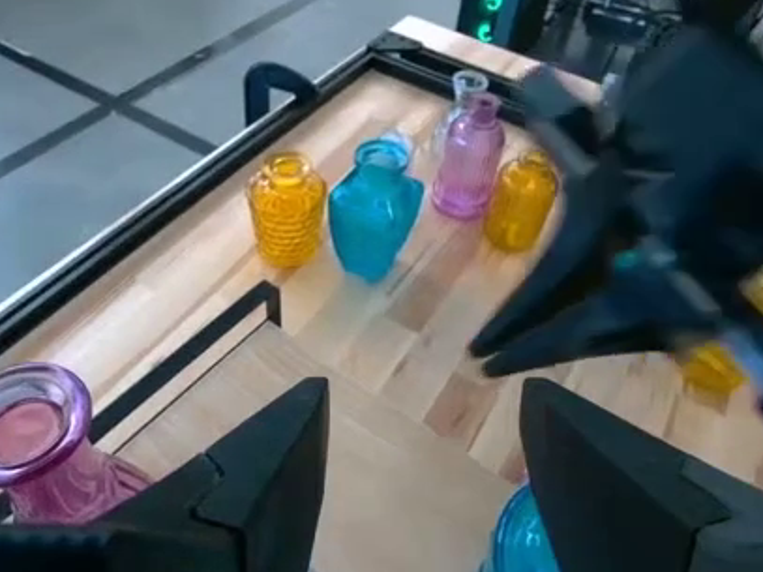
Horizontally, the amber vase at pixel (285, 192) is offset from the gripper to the left.
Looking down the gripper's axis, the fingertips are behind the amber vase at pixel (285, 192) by 43 centimetres.
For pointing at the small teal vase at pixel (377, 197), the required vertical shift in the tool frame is down.
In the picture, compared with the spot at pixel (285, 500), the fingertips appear higher.
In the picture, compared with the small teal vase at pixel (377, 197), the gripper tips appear lower.
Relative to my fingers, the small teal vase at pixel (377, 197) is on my left.
